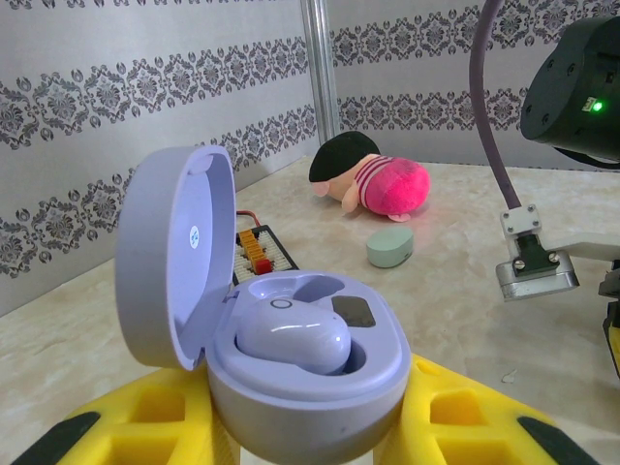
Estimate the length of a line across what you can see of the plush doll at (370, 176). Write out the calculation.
Actual span ≈ 8.4 cm
Opposite edges: (352, 210), (382, 155)
Apparent span = √((382 - 352)² + (210 - 155)²) = 63 px
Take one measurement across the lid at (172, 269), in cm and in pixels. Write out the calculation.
Actual span ≈ 4.0 cm
Opposite edges: (165, 366), (183, 147)
Apparent span = √((183 - 165)² + (366 - 147)²) = 220 px
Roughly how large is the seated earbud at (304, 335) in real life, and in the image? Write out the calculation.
Actual span ≈ 2.1 cm
Opposite edges: (241, 319), (350, 348)
Apparent span = √((350 - 241)² + (348 - 319)²) = 113 px
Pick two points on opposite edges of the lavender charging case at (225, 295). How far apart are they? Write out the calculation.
Actual span ≈ 5.9 cm
Opposite edges: (124, 201), (379, 440)
Apparent span = √((379 - 124)² + (440 - 201)²) = 349 px
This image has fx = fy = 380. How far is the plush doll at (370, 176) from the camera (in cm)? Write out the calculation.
Depth = focal length × actual span / apparent span = 380 × 8.4 / 63 = 50.7 cm
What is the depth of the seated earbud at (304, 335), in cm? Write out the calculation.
Depth = focal length × actual span / apparent span = 380 × 2.1 / 113 = 7.1 cm
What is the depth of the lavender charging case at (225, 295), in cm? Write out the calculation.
Depth = focal length × actual span / apparent span = 380 × 5.9 / 349 = 6.4 cm
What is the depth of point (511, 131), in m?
0.660
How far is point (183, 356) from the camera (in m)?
0.069
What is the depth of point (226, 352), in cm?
6.9
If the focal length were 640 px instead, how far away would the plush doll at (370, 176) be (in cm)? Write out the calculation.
Depth = focal length × actual span / apparent span = 640 × 8.4 / 63 = 85.3 cm
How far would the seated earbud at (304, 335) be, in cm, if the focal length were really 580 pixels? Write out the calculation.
Depth = focal length × actual span / apparent span = 580 × 2.1 / 113 = 10.8 cm
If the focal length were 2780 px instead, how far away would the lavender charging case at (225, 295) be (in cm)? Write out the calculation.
Depth = focal length × actual span / apparent span = 2780 × 5.9 / 349 = 47.0 cm
